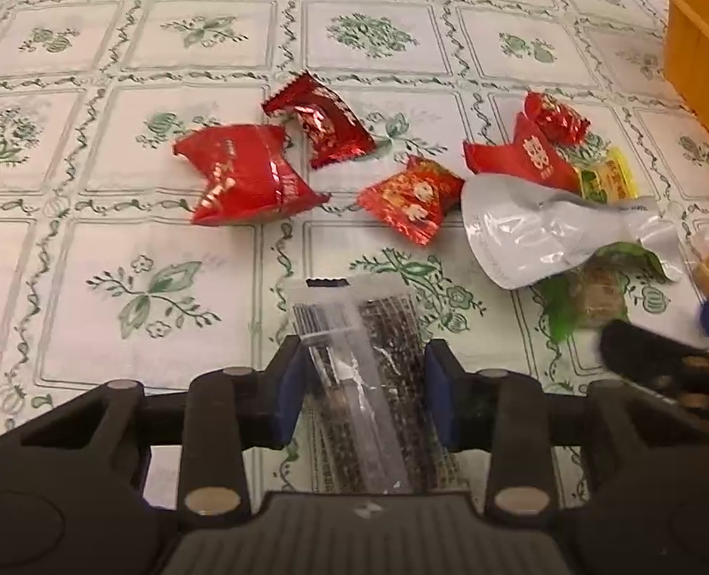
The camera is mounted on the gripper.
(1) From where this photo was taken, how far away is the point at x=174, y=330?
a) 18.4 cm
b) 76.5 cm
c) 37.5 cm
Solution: a)
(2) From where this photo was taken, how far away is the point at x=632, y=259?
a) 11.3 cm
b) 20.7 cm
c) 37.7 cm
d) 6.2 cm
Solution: b)
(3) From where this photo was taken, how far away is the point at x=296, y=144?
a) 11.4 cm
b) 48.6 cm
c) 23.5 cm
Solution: c)
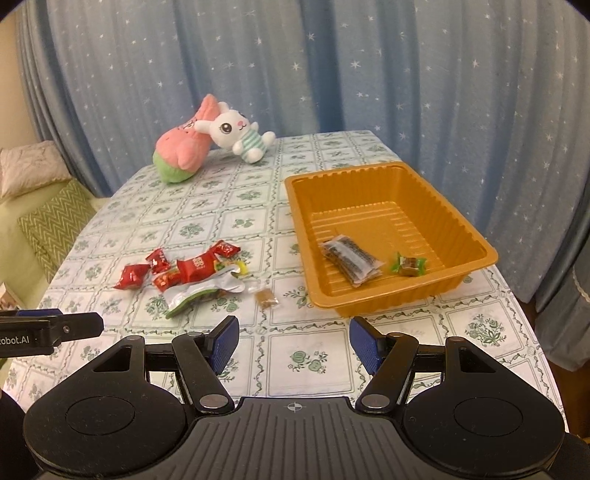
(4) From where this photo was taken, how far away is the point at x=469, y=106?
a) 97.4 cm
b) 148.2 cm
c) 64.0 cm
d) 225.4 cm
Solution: c)
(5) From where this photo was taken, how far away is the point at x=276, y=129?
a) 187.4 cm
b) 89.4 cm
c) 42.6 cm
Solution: b)
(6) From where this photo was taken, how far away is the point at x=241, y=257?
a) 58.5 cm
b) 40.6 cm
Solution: b)
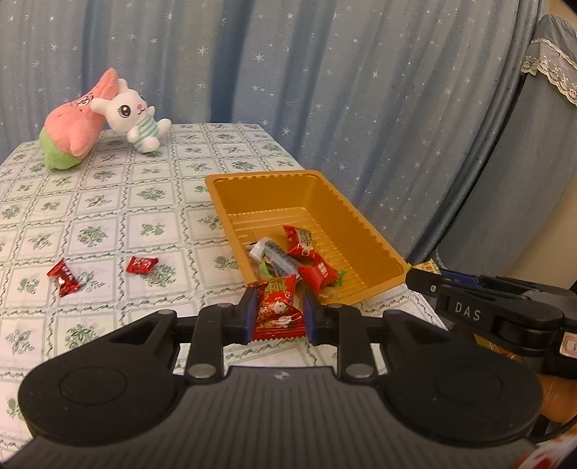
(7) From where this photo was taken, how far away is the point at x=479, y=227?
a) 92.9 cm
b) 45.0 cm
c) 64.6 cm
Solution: a)
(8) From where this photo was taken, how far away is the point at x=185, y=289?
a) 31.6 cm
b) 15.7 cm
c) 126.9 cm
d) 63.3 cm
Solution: a)
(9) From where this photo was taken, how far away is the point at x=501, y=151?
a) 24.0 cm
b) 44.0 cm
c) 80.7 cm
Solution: c)
